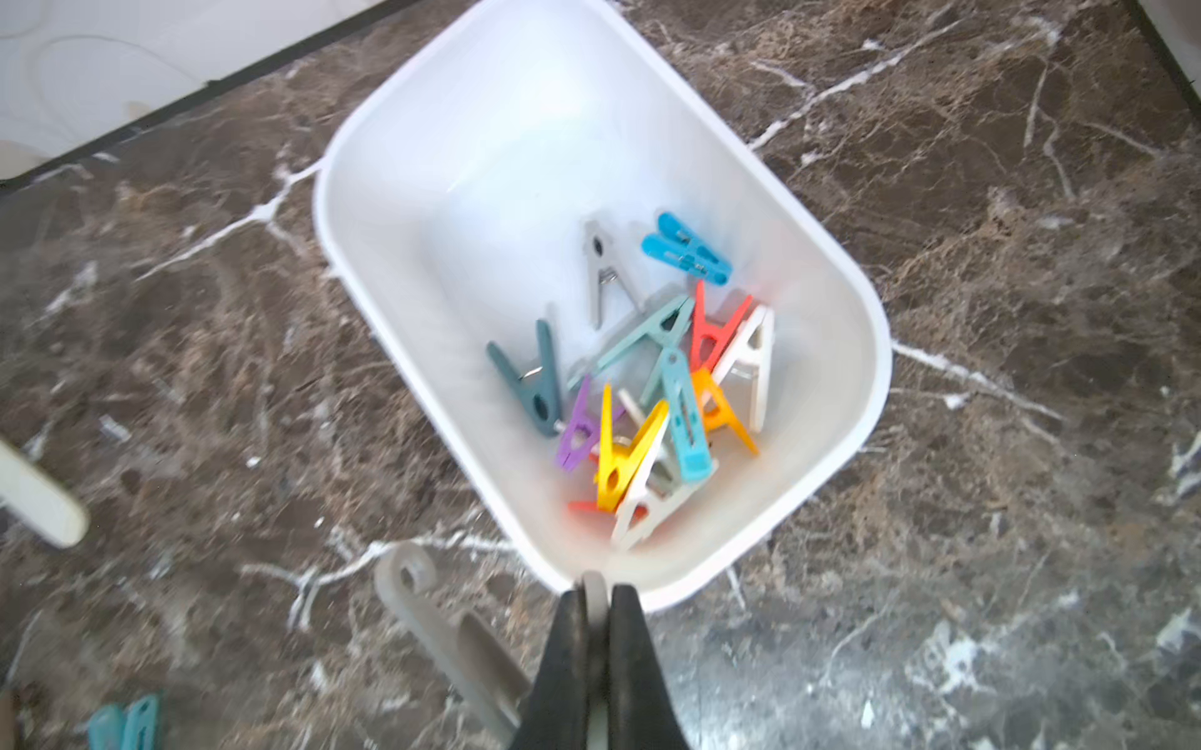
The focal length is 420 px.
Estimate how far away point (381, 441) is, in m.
0.245
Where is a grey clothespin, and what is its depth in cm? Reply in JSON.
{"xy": [607, 267], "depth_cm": 23.9}
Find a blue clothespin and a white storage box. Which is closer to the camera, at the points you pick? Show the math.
Blue clothespin: pixel (673, 245), depth ≈ 22.0 cm
White storage box: pixel (535, 126), depth ≈ 25.1 cm
Comparison: 22.0 < 25.1
Closer to the camera: blue clothespin
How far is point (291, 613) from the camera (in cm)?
23.9
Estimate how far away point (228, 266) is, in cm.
27.5
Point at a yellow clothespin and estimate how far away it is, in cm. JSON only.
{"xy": [719, 415], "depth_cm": 20.2}
